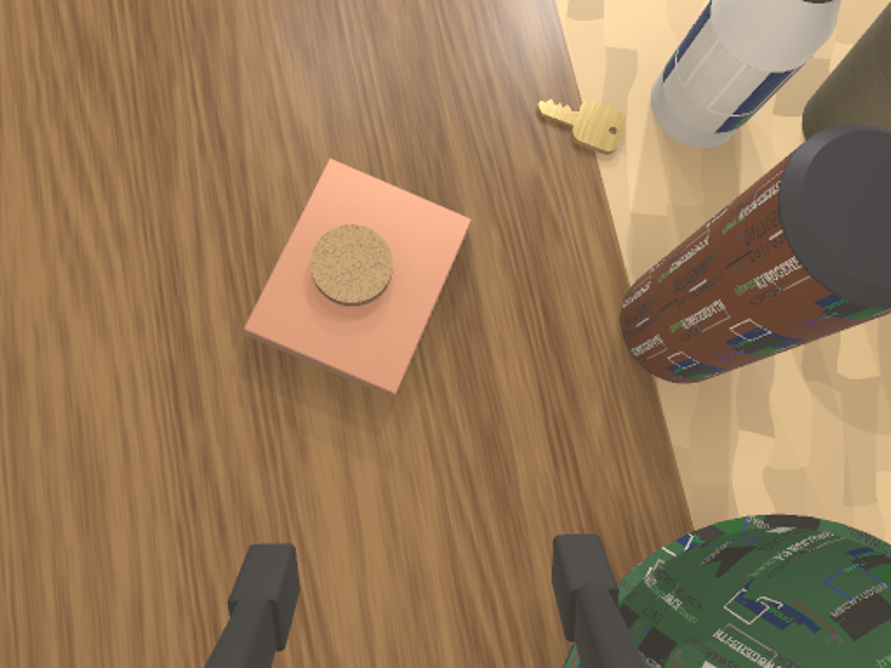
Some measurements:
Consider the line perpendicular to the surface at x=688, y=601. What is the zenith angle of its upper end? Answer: Approximately 46 deg.
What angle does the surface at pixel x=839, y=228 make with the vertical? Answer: Approximately 90 deg.
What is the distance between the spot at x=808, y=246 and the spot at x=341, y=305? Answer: Approximately 17.2 centimeters.
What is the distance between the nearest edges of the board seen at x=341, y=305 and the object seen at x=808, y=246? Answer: Approximately 7.5 centimeters.
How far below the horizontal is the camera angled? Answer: Approximately 76 deg.
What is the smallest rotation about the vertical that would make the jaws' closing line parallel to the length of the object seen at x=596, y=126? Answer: Approximately 21 deg.
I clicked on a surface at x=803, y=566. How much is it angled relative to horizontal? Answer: Approximately 55 deg.
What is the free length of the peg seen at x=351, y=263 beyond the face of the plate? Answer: Approximately 0.6 centimeters.
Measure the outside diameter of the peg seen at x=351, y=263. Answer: Approximately 3.3 centimeters.
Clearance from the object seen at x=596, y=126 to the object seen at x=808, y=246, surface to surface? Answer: Approximately 5.9 centimeters.
